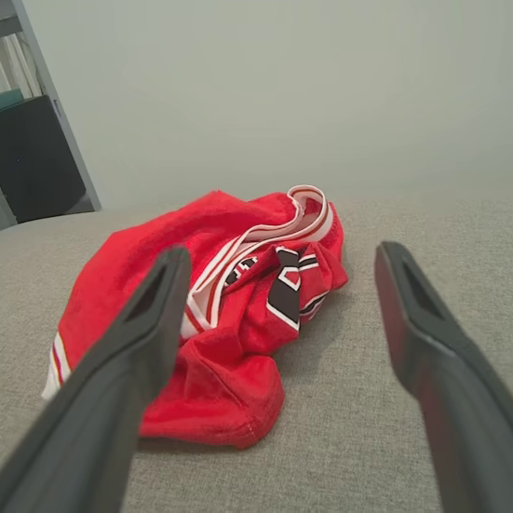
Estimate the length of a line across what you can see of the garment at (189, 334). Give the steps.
True size: about 16.5 cm
Edge pixels: (148, 436), (243, 201)
Size in the image = sqrt((243 - 148)^2 + (436 - 201)^2) = 253 px
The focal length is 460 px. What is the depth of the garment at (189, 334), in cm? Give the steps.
Distance from the camera = focal length * true size / size in the image = 460 * 16.5 / 253 = 30.0 cm
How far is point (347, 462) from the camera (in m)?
0.230
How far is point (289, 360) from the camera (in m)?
0.295
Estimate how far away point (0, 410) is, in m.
0.317
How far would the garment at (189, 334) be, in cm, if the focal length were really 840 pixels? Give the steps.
Distance from the camera = focal length * true size / size in the image = 840 * 16.5 / 253 = 54.8 cm
